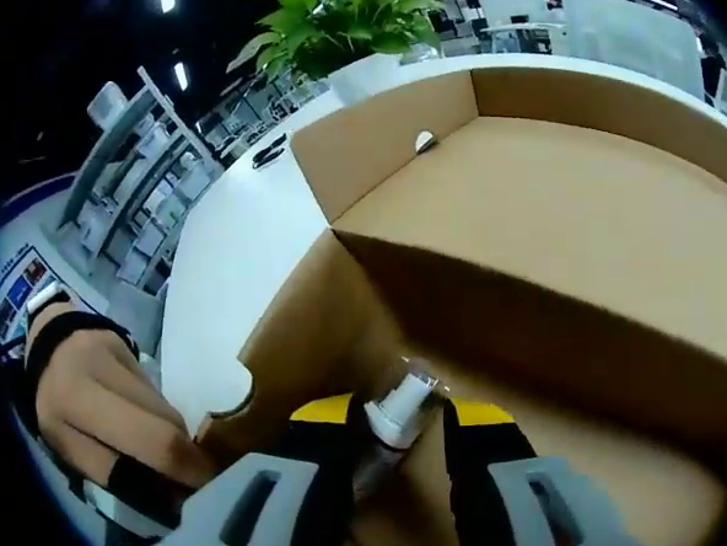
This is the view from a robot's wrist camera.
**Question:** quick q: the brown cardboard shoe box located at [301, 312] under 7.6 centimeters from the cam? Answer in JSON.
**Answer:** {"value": false}

